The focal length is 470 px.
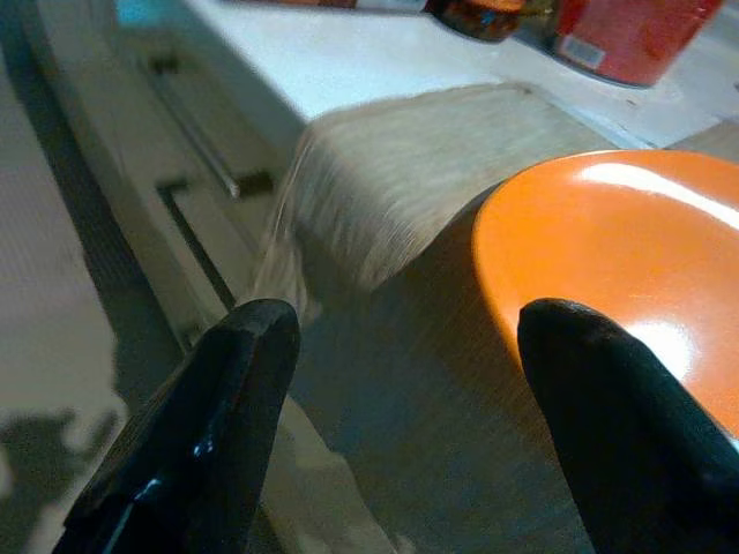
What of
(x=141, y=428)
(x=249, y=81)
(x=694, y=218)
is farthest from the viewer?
(x=249, y=81)

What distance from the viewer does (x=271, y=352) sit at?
0.084m

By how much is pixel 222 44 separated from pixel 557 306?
10.54 inches

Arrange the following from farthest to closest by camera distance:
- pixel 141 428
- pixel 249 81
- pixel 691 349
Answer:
pixel 249 81, pixel 691 349, pixel 141 428

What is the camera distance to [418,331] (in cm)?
18.6

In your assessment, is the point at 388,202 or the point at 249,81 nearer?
the point at 388,202

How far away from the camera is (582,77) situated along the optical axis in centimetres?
36.5

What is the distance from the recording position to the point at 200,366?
7.1 cm

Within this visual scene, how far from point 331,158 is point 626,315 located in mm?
140

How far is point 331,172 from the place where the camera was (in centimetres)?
21.6

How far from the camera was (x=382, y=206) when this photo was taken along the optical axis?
19.8cm

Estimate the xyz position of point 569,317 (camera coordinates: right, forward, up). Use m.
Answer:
(0.037, 0.088, -0.008)

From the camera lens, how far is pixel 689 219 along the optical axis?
0.222 metres

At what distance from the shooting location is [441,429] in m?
0.185

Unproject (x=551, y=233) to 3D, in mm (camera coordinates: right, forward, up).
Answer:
(75, 197, 18)

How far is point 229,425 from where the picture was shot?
63mm

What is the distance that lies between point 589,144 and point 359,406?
0.652ft

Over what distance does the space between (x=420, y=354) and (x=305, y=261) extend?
8.4 cm

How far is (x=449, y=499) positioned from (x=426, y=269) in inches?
3.68

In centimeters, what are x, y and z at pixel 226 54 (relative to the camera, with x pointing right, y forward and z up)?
(-8.7, 27.9, 13.2)

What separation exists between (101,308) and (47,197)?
0.323m

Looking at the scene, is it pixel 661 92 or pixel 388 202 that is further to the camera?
pixel 661 92

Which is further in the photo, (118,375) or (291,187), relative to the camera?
(118,375)
